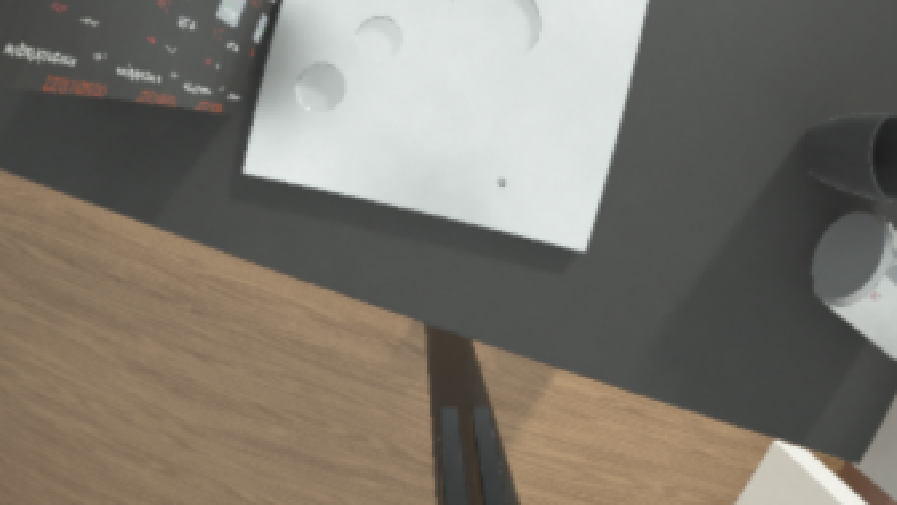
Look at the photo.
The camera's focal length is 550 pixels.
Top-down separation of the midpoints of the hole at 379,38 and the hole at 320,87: 4 cm
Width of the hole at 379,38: 3 cm
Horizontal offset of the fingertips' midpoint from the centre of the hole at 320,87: 12 cm
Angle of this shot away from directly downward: 11°
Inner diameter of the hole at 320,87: 3 cm
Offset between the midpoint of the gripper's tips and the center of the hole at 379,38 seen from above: 13 cm
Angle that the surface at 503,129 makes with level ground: 0°
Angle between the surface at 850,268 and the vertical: 0°
